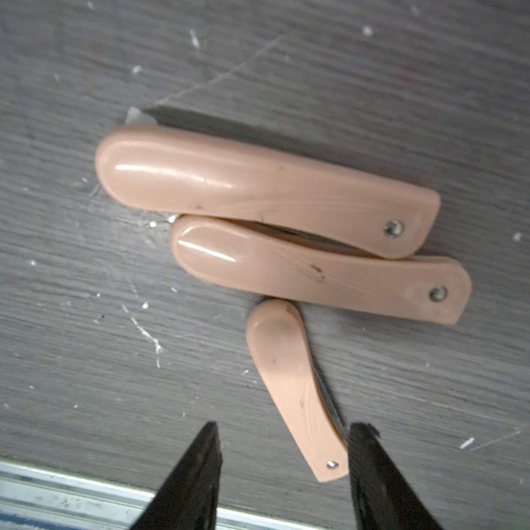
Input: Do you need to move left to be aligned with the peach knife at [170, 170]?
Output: yes
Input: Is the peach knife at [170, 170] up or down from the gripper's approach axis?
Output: up
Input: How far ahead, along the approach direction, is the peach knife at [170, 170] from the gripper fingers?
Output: 0.02m
